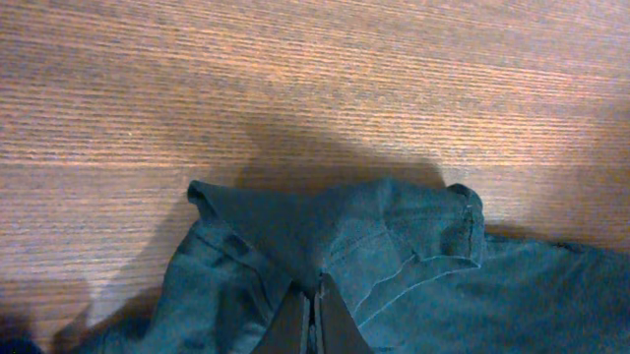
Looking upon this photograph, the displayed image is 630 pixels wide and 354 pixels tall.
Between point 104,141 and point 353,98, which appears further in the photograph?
point 353,98

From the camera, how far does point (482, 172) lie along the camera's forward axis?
7.59 inches

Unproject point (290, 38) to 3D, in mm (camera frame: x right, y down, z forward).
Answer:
(-12, -69, 157)

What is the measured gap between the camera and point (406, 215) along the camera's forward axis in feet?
0.54

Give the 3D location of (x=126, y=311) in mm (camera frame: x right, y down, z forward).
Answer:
(-89, 63, 149)

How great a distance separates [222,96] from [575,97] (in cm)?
22.0

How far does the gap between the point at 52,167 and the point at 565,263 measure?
0.30m

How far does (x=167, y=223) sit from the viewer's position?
0.15 meters

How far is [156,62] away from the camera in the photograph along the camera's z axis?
0.470ft

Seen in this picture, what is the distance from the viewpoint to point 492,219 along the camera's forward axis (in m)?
0.20

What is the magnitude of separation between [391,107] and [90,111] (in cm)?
14.5

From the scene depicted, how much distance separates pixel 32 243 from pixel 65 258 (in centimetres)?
1.4

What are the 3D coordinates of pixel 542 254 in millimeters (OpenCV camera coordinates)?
(147, 50, 205)

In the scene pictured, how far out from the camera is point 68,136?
137mm

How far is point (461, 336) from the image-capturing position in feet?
0.65

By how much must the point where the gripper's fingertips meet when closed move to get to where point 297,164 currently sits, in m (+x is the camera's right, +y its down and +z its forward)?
(-0.008, -0.040, 0.069)

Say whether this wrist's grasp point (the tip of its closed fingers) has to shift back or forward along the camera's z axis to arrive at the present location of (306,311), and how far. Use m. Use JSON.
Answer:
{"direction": "back", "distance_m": 0.024}

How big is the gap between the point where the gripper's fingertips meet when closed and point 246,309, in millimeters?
77

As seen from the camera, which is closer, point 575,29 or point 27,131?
point 27,131

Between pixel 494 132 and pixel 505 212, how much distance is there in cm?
5.1

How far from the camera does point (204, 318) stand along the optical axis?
0.15 meters

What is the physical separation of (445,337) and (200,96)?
7.71 inches

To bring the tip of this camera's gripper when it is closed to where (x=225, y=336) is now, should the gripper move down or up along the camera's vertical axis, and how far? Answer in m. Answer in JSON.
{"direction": "down", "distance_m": 0.044}

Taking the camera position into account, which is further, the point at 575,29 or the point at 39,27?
the point at 575,29

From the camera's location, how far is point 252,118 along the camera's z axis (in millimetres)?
156
